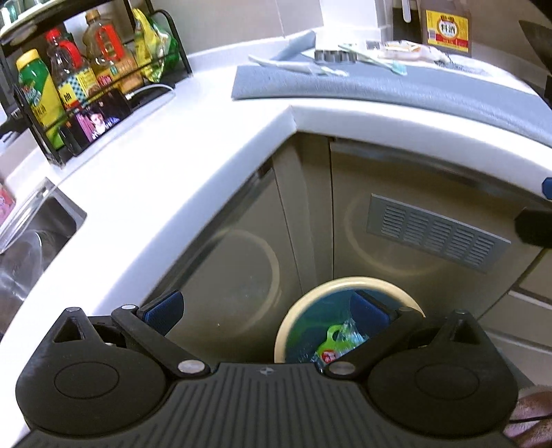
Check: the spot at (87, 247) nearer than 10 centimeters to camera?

Nope

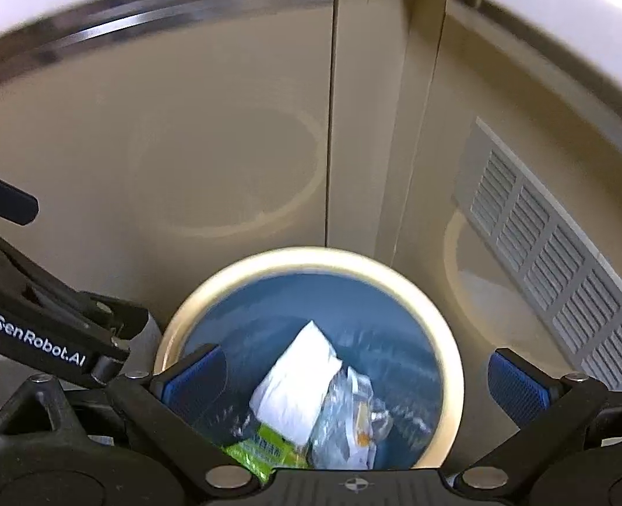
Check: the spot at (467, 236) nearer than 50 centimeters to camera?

Yep

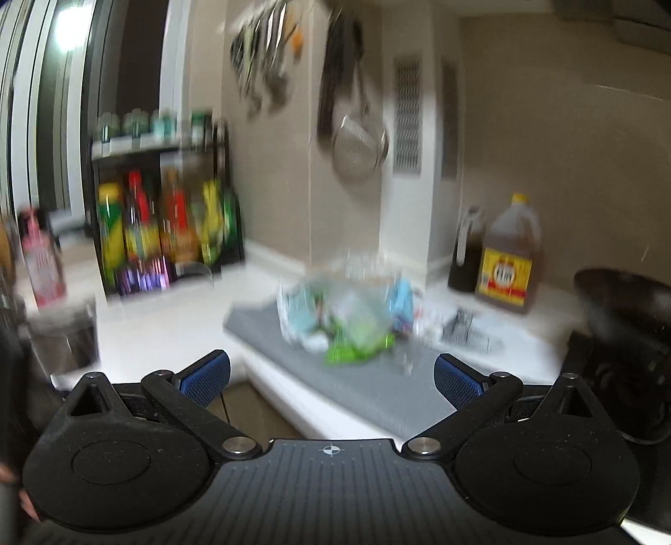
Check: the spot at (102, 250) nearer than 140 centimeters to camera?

Yep

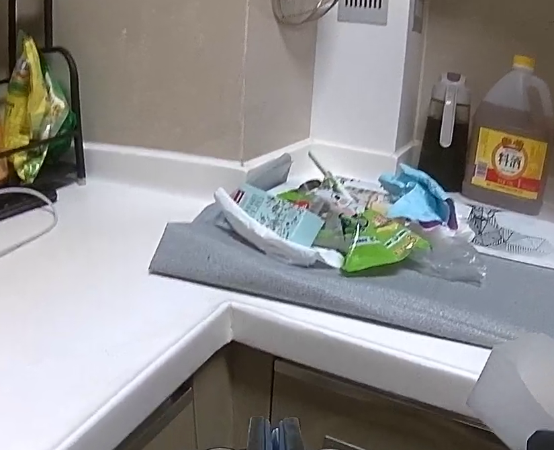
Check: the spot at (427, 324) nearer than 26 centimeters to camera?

Nope

